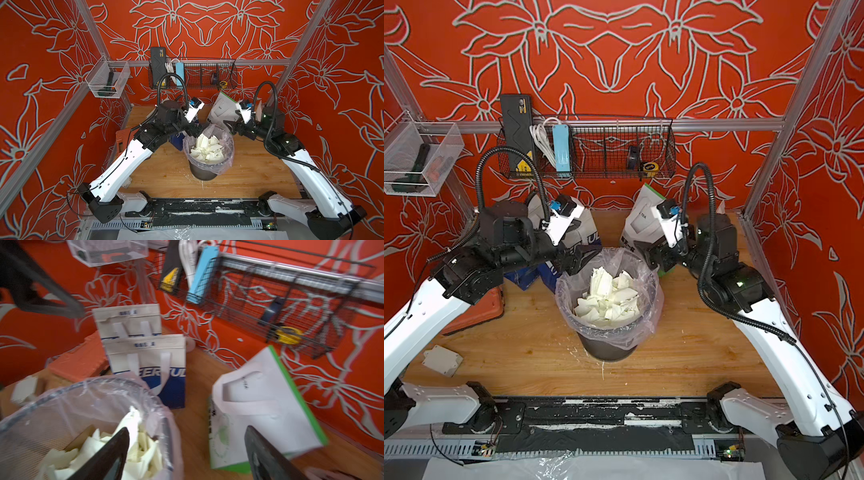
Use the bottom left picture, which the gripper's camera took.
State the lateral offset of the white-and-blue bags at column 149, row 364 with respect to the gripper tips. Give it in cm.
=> Left 10.9 centimeters
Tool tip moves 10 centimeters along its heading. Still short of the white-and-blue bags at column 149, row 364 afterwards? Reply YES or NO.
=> YES
